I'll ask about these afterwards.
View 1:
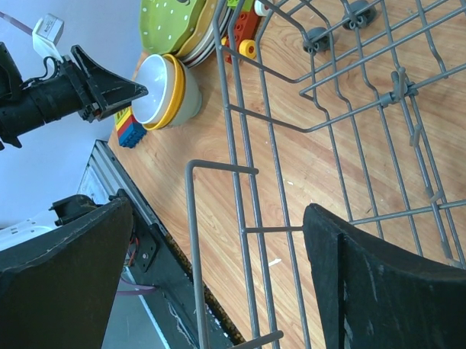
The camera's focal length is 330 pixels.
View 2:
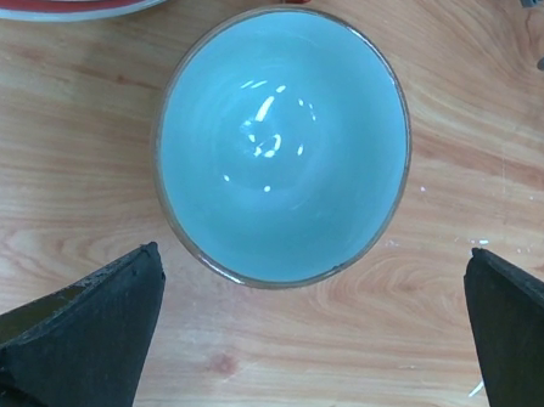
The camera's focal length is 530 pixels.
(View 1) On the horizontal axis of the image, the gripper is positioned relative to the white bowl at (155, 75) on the right.
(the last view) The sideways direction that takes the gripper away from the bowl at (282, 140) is right.
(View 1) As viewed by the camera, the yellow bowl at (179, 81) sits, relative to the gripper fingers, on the left.
